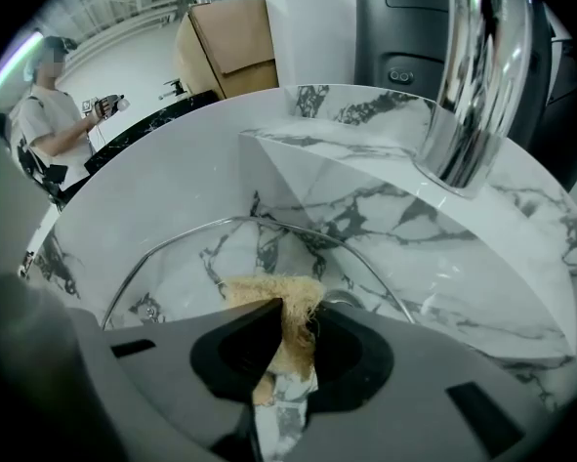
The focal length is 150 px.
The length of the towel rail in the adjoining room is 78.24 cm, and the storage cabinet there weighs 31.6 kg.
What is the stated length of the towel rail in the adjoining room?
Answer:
The stated length of the towel rail is 78.24 cm.
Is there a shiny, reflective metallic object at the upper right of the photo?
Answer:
Yes, there is.
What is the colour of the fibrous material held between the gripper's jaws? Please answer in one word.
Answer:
Tan
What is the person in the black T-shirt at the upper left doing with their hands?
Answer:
The person's T-shirt is white rather than black, and they are holding an object in front of them.
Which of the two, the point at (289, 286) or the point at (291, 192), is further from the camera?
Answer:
the point at (291, 192)
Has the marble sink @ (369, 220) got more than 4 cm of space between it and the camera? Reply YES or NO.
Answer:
YES
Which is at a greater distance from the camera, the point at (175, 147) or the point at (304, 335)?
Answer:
the point at (175, 147)
